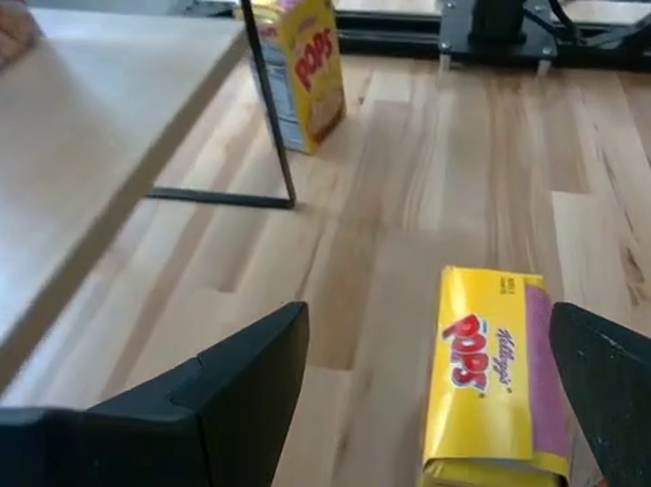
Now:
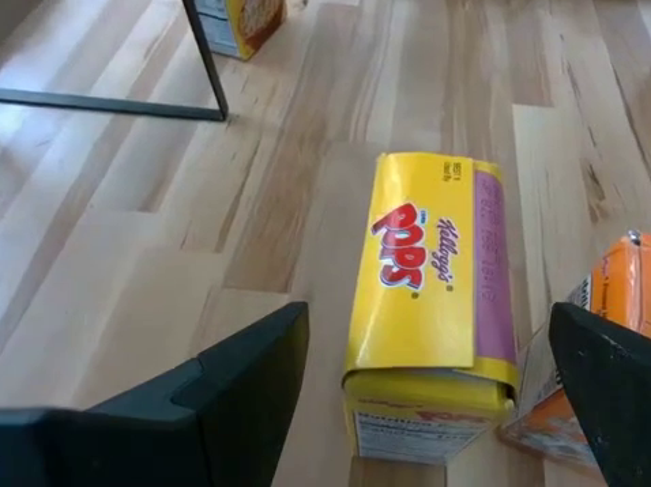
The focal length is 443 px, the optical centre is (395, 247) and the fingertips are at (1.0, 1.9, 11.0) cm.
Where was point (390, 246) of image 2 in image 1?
[458, 352]
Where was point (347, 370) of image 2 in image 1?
[428, 458]
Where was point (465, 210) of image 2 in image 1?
[519, 320]
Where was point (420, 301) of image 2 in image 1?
[485, 400]
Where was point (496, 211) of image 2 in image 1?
[544, 319]
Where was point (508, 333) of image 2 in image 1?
[559, 430]
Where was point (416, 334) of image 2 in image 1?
[484, 429]
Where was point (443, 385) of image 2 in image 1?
[509, 476]
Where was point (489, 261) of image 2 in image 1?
[541, 366]
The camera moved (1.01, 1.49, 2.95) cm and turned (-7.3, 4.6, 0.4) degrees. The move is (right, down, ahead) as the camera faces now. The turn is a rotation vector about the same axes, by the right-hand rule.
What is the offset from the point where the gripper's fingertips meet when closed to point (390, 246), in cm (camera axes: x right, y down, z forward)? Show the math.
In image 1: (458, 352)
Lens distortion: small
Without the rotation = (458, 352) rotated by (7.3, -4.6, -0.4) degrees = (422, 293)
Disparity in y = 293 − 246 = 47 px
Pixels from centre = 293 − 247 = 46 px
Depth = (focal length × move down − pixels from centre × move ahead) ÷ disparity = (443 × 1.49 − 46 × 2.95) ÷ 47 = (660.07 − 135.7) ÷ 47 = 524.37 ÷ 47 = 11.2 cm
Right of the camera = (x − centre x) × depth ÷ focal length = (390 − 395) × 11.2 ÷ 443 = -0.1 cm
Down from the camera = (y − centre y) × depth ÷ focal length = (246 − 247) × 11.2 ÷ 443 = 0.0 cm
From the fingertips = (right, down, depth) − fingertips = (-0.1, 0.0, 11.2) − (1.0, 1.9, 11.0) = (-1.1, -1.9, 0.2) cm
Is that point where the fingertips would close? maybe
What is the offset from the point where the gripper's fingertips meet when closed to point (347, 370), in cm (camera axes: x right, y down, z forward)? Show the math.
In image 1: (428, 458)
Lens distortion: small
Without the rotation = (428, 458) rotated by (7.3, -4.6, -0.4) degrees = (393, 392)
Disparity in x = 393 − 347 = 46 px
Pixels from centre = 393 − 395 = -2 px
Depth = (focal length × move right − pixels from centre × move ahead) ÷ disparity = (443 × 1.01 − (-2) × 2.95) ÷ 46 = (447.43 − (-5.9)) ÷ 46 = 453.33 ÷ 46 = 9.9 cm
Right of the camera = (x − centre x) × depth ÷ focal length = (347 − 395) × 9.9 ÷ 443 = -1.1 cm
Down from the camera = (y − centre y) × depth ÷ focal length = (370 − 247) × 9.9 ÷ 443 = 2.7 cm
From the fingertips = (right, down, depth) − fingertips = (-1.1, 2.7, 9.9) − (1.0, 1.9, 11.0) = (-2.1, 0.8, -1.1) cm
Is that point where the fingertips would close? maybe
